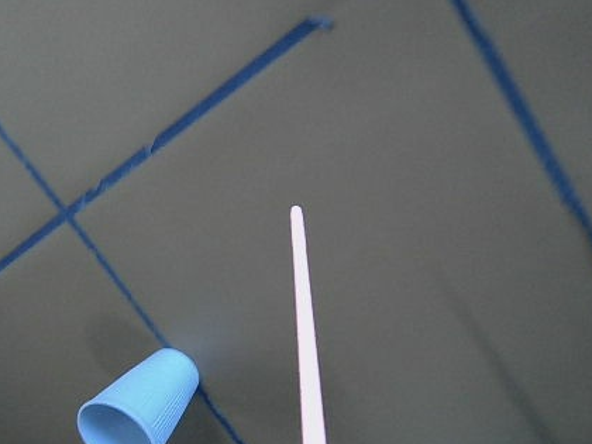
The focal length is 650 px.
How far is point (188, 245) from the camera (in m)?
0.581
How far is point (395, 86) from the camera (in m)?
0.444
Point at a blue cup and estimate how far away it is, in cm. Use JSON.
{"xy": [168, 371], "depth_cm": 62.2}
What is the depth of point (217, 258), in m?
0.575
